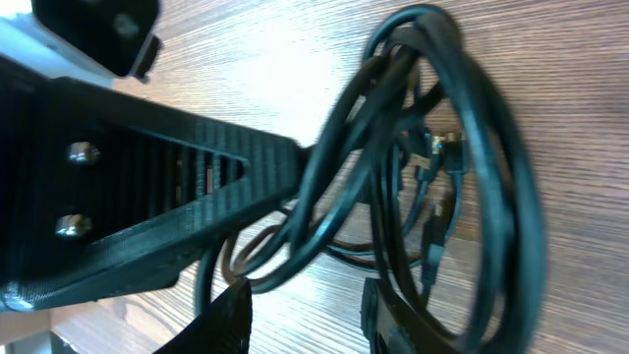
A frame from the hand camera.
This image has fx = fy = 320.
Could you estimate how far the point at (621, 275) is from the camera? 173 mm
Could you estimate how far the point at (146, 184) is from the camera? 99 mm
Could you estimate how far the point at (469, 307) is from the camera? 217 mm
Could you estimate how far the point at (315, 340) is from the camera? 293 mm
Could you estimate how far the point at (237, 50) is from the camera? 306 mm
Could you estimate how far the point at (295, 168) is from the camera? 90 mm
How far is the point at (384, 324) from me, looking through this camera? 74 mm
